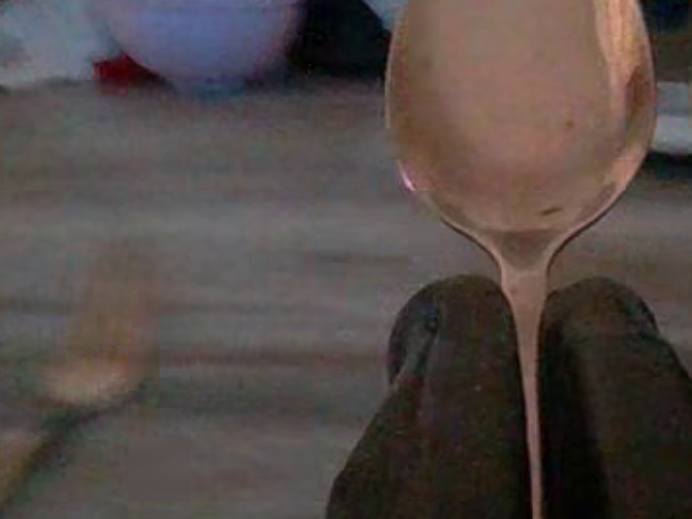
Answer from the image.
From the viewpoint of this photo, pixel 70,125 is 48 cm away.
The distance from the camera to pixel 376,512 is 6 cm.
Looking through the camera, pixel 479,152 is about 12 cm away.
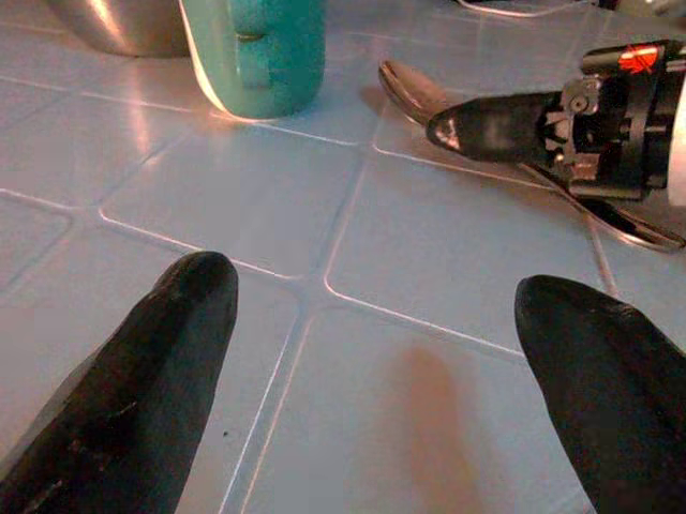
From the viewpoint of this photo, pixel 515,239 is 17 cm away.
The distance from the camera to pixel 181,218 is 18 cm.
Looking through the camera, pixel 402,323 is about 14 cm away.
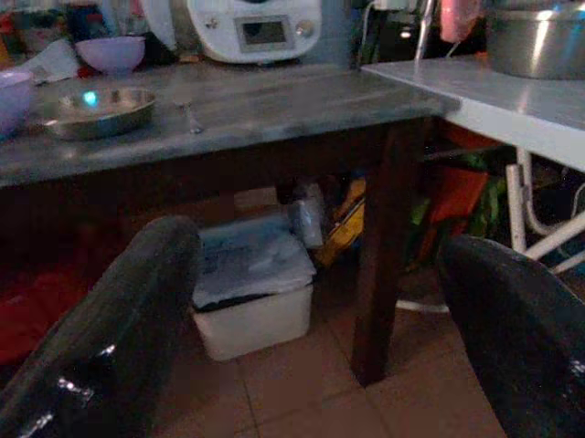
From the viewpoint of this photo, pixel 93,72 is 79 cm away.
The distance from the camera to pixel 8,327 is 60 cm.
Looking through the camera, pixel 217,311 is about 89 cm away.
